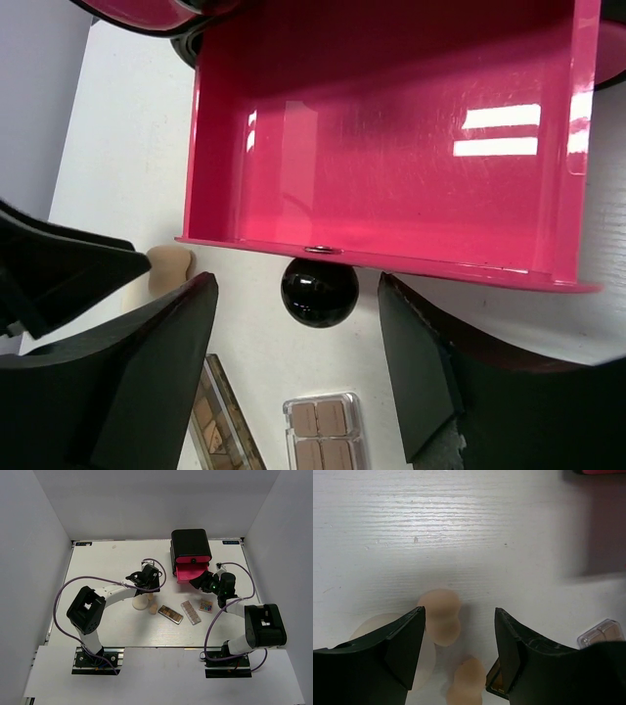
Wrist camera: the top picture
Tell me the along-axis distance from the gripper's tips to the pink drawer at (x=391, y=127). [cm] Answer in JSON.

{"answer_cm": 5.0}

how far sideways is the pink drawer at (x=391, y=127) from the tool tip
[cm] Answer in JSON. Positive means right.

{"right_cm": 3.7}

